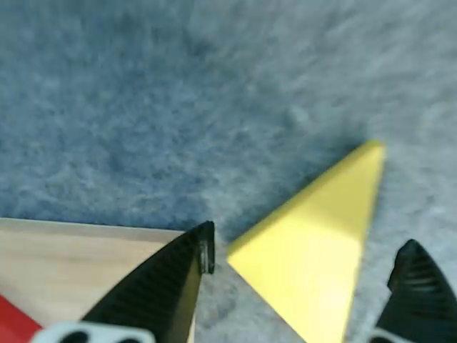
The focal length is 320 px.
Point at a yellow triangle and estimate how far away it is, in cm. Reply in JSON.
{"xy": [298, 257], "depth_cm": 12.3}
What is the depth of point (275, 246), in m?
0.12
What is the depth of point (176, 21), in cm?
10.5
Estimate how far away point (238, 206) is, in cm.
12.4
